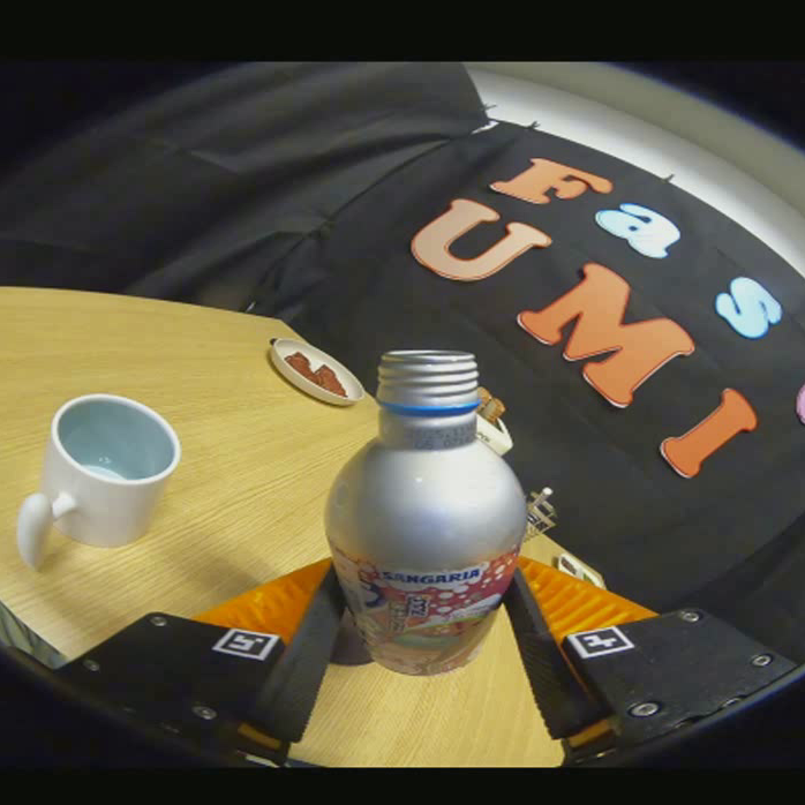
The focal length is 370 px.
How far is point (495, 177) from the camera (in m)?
0.903
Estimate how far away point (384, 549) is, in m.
0.100
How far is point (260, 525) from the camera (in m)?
0.317
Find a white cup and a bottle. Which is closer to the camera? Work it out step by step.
White cup: at (113, 451), depth ≈ 18.8 cm
Bottle: at (427, 499), depth ≈ 10.0 cm
Compare the depths: 10.0 < 18.8
Answer: bottle
